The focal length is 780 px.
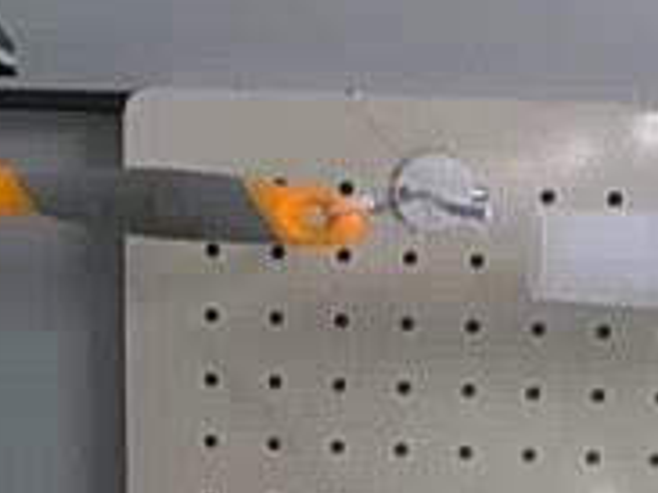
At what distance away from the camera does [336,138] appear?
1.118ft

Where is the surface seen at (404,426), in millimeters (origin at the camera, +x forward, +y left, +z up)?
(345, -34, -81)

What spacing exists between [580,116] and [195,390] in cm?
20.7

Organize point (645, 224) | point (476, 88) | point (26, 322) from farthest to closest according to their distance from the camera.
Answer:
1. point (26, 322)
2. point (476, 88)
3. point (645, 224)

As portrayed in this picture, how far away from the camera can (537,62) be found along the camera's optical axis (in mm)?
359

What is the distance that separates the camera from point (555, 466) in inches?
13.43

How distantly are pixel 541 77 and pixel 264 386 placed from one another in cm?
18.9

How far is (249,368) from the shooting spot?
349mm

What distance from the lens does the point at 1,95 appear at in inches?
14.54

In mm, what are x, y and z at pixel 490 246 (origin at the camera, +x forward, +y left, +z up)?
(338, -71, 0)

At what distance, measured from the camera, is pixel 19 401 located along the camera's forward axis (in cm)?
38.9

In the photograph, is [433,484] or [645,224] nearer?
[645,224]

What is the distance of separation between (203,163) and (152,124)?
0.090 ft

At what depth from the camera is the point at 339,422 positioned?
1.138 feet

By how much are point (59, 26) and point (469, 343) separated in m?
0.236

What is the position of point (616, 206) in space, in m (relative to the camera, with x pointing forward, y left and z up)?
(0.334, -0.124, 0.017)

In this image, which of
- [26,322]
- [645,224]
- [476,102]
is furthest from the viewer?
[26,322]

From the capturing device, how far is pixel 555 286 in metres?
0.255

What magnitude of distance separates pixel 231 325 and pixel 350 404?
6.4cm

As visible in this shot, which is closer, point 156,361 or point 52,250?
point 156,361

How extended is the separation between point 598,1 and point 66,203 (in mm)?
246

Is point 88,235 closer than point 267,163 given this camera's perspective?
No

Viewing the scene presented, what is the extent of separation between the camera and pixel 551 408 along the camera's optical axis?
0.340 meters
